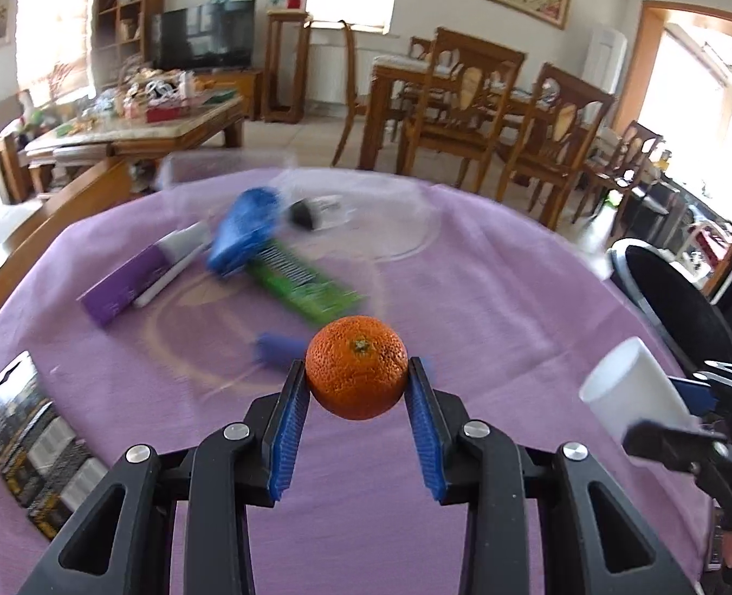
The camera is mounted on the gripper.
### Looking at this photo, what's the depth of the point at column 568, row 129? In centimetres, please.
139.0 centimeters.

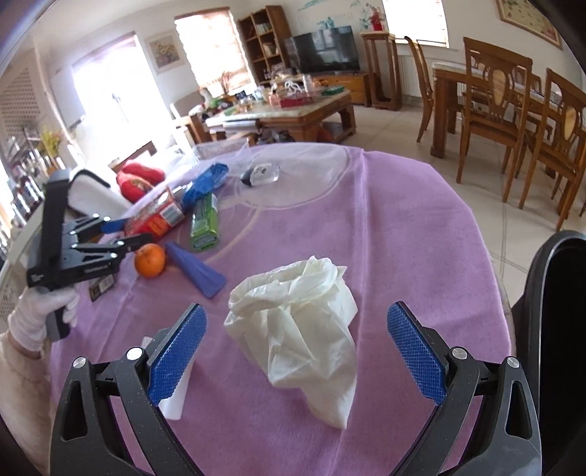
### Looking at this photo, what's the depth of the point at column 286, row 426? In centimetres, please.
10.2 centimeters.

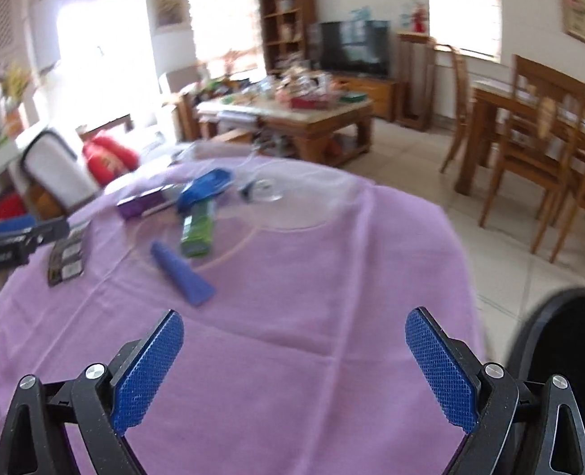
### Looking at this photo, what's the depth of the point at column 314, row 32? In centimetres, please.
317.8 centimeters.

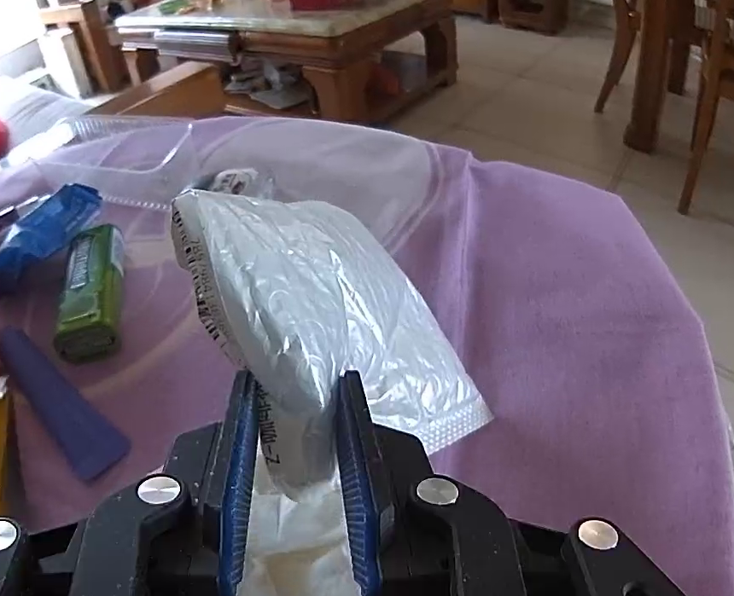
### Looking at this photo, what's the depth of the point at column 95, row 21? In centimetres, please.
235.8 centimeters.

